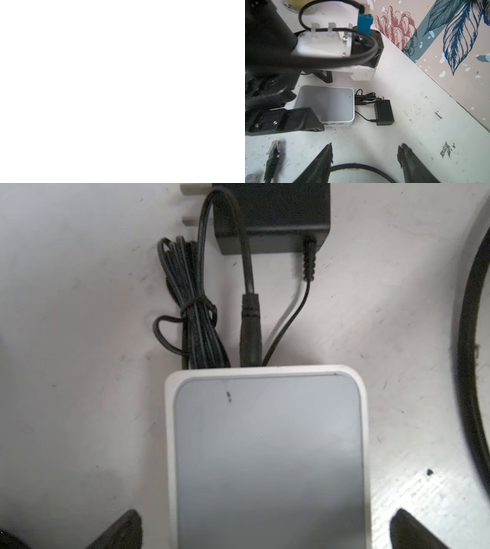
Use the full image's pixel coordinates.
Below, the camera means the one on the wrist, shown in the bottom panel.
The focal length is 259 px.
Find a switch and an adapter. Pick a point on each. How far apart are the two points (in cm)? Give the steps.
Switch: at (268, 488), depth ≈ 9.0 cm
Adapter: at (270, 198), depth ≈ 10.6 cm
Offset across the image ≈ 10.4 cm
Depth offset = 10.6 − 9.0 = 1.6 cm
Straight-line distance = √(offset across the image² + depth offset²) = √(10.4² + 1.6²) = 10.5 cm
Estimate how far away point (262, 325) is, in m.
0.127
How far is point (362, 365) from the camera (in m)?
0.125
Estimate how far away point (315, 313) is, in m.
0.128
